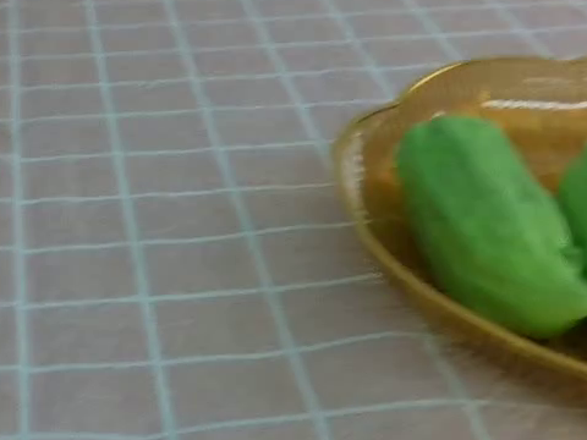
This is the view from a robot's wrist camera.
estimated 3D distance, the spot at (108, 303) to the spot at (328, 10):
0.333 m
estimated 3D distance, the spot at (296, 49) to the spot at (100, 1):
0.132 m
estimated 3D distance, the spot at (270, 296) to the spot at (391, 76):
0.228 m
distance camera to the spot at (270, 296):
0.428 m
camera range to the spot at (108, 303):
0.415 m
